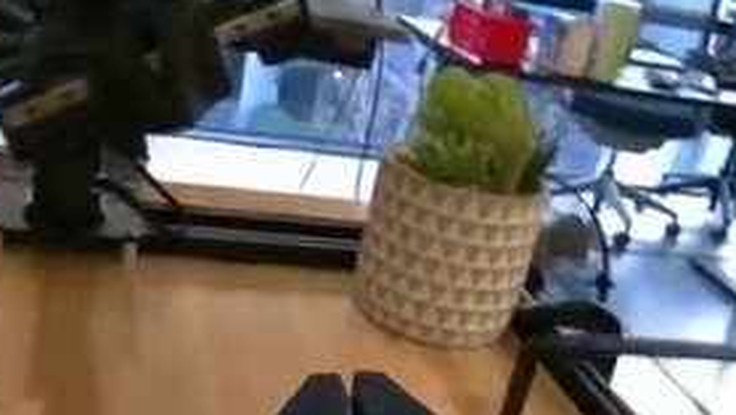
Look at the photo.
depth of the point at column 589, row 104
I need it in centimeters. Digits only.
307.5

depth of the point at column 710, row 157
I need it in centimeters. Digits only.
390.5

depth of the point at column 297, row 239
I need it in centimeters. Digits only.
75.0

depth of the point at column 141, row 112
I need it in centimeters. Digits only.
42.5

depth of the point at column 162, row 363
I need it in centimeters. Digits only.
54.3

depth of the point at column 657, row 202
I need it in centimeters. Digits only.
386.5

